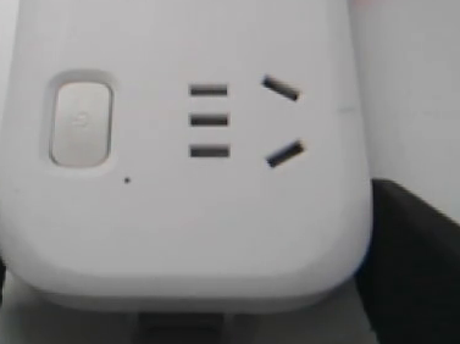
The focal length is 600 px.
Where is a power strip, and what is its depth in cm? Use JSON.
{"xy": [182, 171], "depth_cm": 10.3}
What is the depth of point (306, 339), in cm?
12.5
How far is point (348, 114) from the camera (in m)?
0.108
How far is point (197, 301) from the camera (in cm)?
9.8
